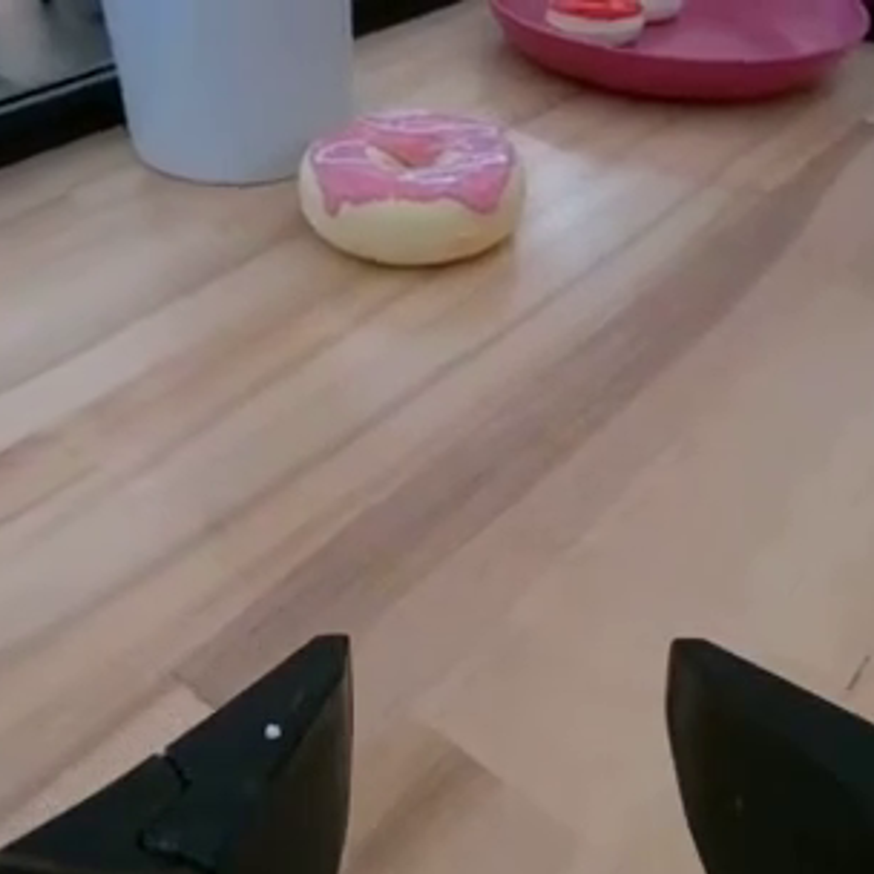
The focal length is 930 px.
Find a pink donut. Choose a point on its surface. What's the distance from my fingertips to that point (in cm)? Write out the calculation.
Where the fingertips would meet: at (516, 690), depth ≈ 11.0 cm
Pink donut: at (418, 168), depth ≈ 34.1 cm
Forward = object depth − fingertip depth = 34.1 − 11.0 = 23.1 cm
Right of the fingertips ≈ -1.4 cm
Down from the fingertips ≈ -15.1 cm
Straight-line distance = √(forward² + right² + down²) = √(23.1² + (-1.4)² + (-15.1)²) = 27.6 cm
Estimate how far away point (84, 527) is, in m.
0.235
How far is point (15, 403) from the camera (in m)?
0.271
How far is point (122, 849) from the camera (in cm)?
6.1
